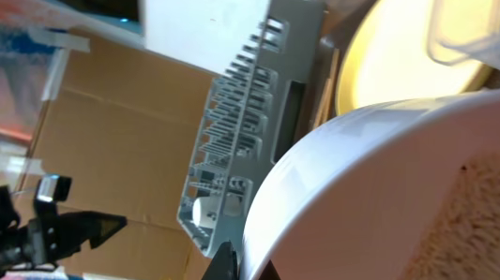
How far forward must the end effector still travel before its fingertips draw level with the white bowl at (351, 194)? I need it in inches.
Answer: Looks like 1.0 in.
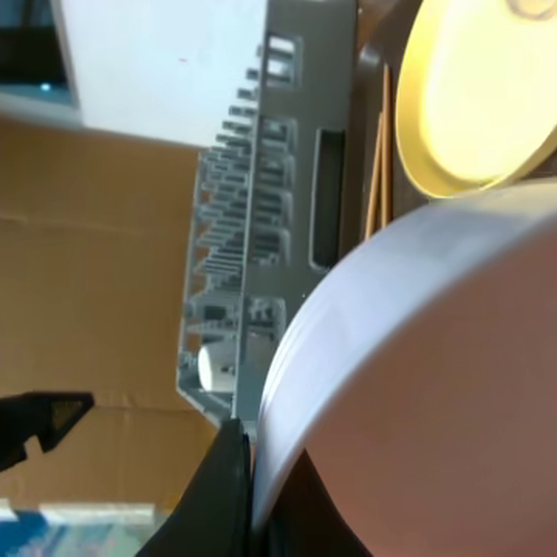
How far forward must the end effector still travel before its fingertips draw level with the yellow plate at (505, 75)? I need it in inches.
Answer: Looks like 9.7 in.
